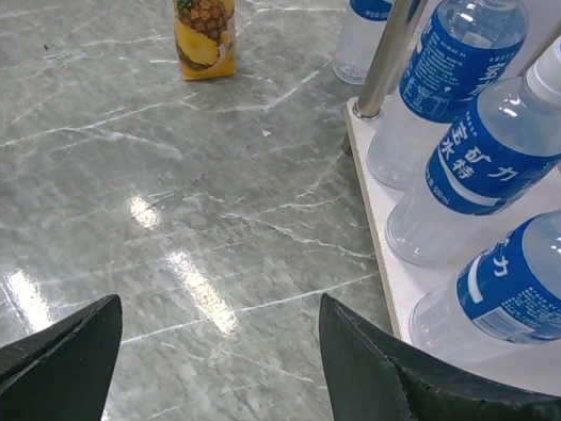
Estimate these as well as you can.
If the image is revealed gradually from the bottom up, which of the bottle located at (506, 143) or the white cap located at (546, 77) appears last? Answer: the white cap
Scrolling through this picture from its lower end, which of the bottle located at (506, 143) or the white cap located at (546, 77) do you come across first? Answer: the bottle
